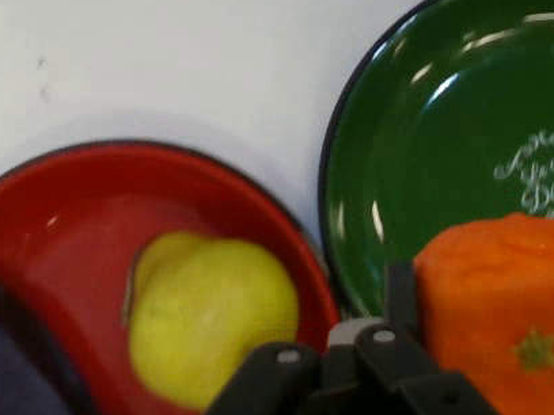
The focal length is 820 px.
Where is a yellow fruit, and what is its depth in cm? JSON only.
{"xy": [211, 313], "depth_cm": 35.7}
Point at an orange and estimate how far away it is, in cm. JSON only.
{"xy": [537, 320], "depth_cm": 15.6}
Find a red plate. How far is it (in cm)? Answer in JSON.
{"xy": [48, 238], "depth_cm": 44.3}
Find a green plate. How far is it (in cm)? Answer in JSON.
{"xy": [482, 145], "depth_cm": 41.2}
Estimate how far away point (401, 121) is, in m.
0.416
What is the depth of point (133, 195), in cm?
43.7
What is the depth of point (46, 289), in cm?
43.8
